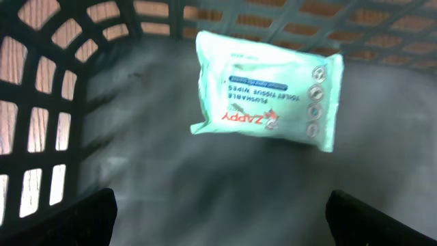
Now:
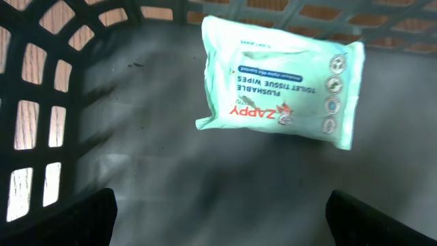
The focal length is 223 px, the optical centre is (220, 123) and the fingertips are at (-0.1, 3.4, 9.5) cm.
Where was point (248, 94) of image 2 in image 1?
[238, 101]
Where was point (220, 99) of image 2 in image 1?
[213, 106]
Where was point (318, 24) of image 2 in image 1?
[301, 39]
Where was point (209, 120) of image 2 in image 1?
[203, 125]
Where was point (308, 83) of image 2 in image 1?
[293, 91]
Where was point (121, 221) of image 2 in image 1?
[120, 220]
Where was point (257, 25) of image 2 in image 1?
[246, 40]
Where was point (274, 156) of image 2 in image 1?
[266, 159]
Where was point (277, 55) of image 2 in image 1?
[264, 66]
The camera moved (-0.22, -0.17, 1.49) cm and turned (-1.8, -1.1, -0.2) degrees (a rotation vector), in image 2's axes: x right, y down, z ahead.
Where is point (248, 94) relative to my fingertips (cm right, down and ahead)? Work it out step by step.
In image 1: (238, 101)
Lens distortion: small
Corrected for the turn = (238, 101) rotated by (1.8, 1.1, 0.2) degrees = (242, 94)
Shift in x = 242 - 248 = -6 px, too small to triangulate
Depth ~ 15.2 cm
Right of the camera = (x - centre x) * depth / focal length = (248 - 220) * 15.2 / 223 = 1.9 cm
Down from the camera = (y - centre y) * depth / focal length = (94 - 123) * 15.2 / 223 = -2.0 cm
Offset = (right, down, depth) - fingertips = (1.9, -2.0, 15.2) - (-0.1, 3.4, 9.5) = (2.0, -5.4, 5.7) cm
Between the fingers? no
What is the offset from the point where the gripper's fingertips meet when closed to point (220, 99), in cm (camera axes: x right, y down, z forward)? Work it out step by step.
In image 1: (213, 106)
Lens distortion: small
Corrected for the turn = (213, 106) rotated by (1.8, 1.1, 0.2) degrees = (217, 99)
Shift in x = 217 - 220 = -3 px, too small to triangulate
Depth ~ 15.0 cm
Right of the camera = (x - centre x) * depth / focal length = (220 - 220) * 15.0 / 223 = 0.0 cm
Down from the camera = (y - centre y) * depth / focal length = (99 - 123) * 15.0 / 223 = -1.6 cm
Offset = (right, down, depth) - fingertips = (0.0, -1.6, 15.0) - (-0.1, 3.4, 9.5) = (0.1, -5.0, 5.5) cm
Between the fingers? no
